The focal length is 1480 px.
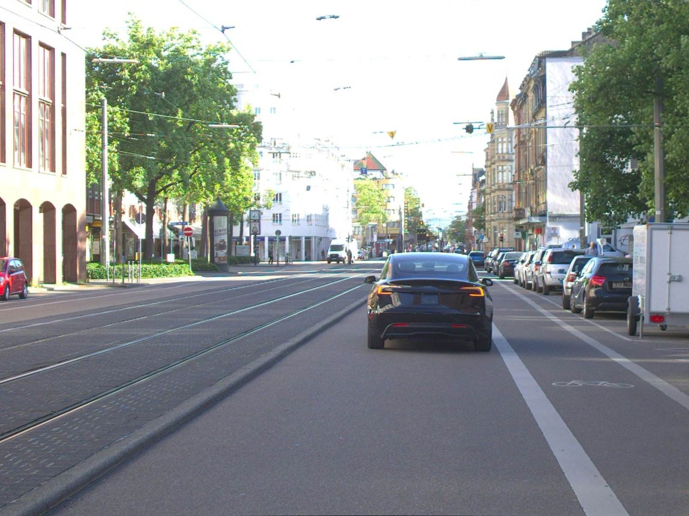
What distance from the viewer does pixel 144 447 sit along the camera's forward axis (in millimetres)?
10798

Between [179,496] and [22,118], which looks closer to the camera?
[179,496]

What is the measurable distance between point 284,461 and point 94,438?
5.21ft

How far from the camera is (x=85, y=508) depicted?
862 cm

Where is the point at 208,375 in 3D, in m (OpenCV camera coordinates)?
(-1.57, 1.34, 17.04)

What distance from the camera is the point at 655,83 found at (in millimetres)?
49510

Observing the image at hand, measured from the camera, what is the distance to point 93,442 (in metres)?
11.1

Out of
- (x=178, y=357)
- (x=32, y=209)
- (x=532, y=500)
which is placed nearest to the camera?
(x=532, y=500)

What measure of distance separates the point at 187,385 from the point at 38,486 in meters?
6.72

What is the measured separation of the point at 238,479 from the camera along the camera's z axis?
9779 mm

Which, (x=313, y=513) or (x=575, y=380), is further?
(x=575, y=380)

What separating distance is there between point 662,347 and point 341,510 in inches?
666

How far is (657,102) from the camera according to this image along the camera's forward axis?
4959 centimetres

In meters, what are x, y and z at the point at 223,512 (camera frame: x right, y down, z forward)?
(-0.70, 1.45, 8.49)

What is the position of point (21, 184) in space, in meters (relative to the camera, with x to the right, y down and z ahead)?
(-12.63, -2.85, 57.87)

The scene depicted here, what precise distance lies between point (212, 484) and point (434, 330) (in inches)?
436

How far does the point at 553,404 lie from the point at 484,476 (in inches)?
195

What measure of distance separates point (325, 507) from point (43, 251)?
54086 mm

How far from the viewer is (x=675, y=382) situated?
1787 cm

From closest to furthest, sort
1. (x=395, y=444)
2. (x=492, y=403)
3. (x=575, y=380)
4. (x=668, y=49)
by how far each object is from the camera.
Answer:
1. (x=395, y=444)
2. (x=492, y=403)
3. (x=575, y=380)
4. (x=668, y=49)

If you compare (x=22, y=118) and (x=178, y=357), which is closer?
(x=178, y=357)

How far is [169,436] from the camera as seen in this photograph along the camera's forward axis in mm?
11493

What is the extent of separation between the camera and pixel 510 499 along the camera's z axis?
9.24 m
